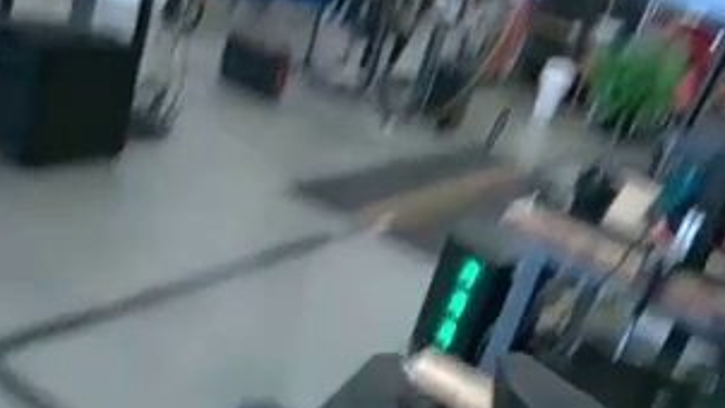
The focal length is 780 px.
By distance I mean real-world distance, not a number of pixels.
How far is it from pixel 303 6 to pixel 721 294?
4821 millimetres

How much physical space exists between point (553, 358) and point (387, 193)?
225.6 cm

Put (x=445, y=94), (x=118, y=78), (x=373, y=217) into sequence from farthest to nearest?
1. (x=445, y=94)
2. (x=373, y=217)
3. (x=118, y=78)

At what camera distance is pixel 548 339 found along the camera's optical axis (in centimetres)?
259.0

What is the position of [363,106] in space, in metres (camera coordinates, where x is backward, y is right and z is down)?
(-6.284, 0.014, -0.766)

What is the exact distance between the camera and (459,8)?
569.8 cm

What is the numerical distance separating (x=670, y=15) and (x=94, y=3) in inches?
139.78

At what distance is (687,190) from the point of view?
1.691 metres

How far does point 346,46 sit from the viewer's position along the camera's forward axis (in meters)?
5.998

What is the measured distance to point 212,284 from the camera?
2.920 m

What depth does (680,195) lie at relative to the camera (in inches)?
66.92

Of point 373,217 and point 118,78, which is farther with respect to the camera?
point 373,217

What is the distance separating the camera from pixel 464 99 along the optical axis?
19.263ft

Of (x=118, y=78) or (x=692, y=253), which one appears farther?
(x=118, y=78)

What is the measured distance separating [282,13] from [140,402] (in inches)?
172.06

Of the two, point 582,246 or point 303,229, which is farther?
point 303,229

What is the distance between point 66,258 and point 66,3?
184.8 cm

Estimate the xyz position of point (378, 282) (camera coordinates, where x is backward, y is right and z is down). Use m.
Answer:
(-3.339, 0.069, 0.339)

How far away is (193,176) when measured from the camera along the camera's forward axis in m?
3.900

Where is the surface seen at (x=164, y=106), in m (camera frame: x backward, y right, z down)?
(-4.577, -1.141, -0.555)

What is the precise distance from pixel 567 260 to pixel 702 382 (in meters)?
1.265

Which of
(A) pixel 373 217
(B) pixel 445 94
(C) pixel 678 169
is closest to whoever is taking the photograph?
(C) pixel 678 169

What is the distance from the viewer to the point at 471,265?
2627mm
